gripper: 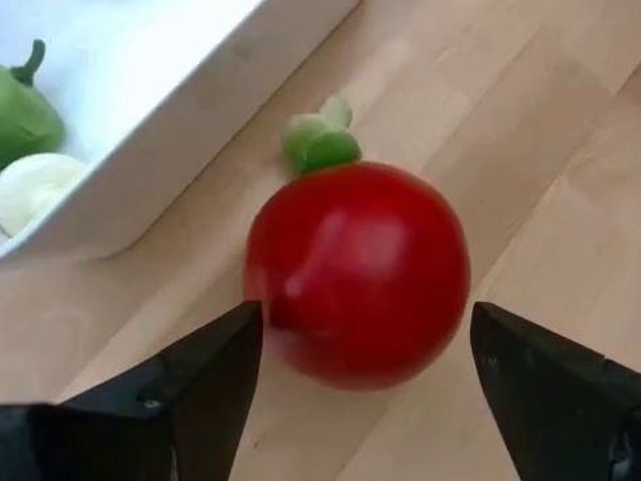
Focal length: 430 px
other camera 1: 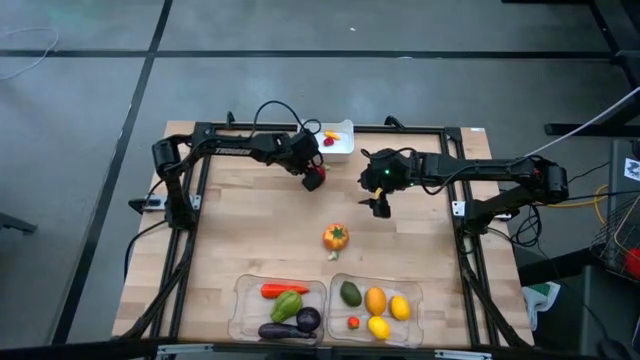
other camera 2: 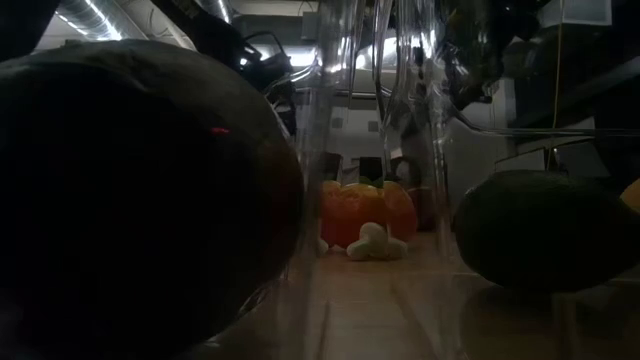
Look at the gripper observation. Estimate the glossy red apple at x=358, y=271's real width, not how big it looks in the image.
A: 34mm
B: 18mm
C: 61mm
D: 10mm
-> C
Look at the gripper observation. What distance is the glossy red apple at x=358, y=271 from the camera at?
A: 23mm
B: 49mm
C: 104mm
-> C
